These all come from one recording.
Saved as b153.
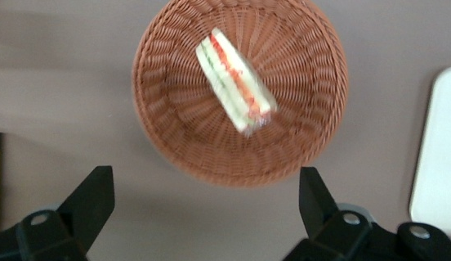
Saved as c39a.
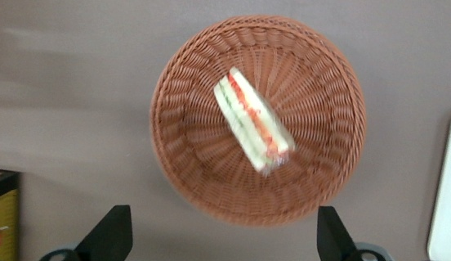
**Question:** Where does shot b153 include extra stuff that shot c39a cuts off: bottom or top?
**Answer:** Bottom.

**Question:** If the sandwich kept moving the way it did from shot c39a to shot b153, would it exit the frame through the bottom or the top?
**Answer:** The top.

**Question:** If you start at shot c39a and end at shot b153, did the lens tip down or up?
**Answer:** Down.

